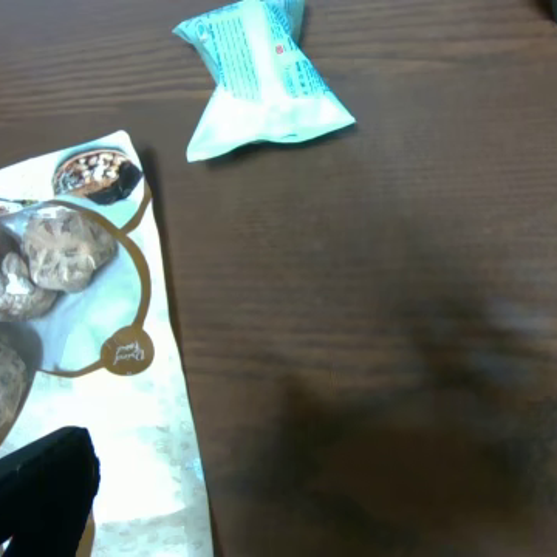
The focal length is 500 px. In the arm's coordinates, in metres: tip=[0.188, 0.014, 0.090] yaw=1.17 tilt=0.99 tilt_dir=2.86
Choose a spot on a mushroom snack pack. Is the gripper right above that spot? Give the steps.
Mushroom snack pack: pixel (0, 269)
Going straight down, the gripper lands at: (377, 510)
Gap right in the picture ≈ -0.162 m
Gap up in the picture ≈ 0.094 m
Picture right, in the arm's axes = (cos(yaw), sin(yaw)) = (cos(1.17), sin(1.17)) = (0.390, 0.921)
Picture up, in the arm's axes = (-sin(yaw), cos(yaw)) = (-0.921, 0.390)
Move = gap right × picture right + gap up × picture up = -0.162 × (0.390, 0.921) + 0.094 × (-0.921, 0.390) = (-0.150, -0.113) m
Goal = tip + move = (0.188, 0.014) + (-0.150, -0.113) = (0.038, -0.099) m
Length of the move = √((-0.150)² + (-0.113)²) = 0.188 m
Lined up (within 0.02 m)? 0.188 ≥ 0.02, so no
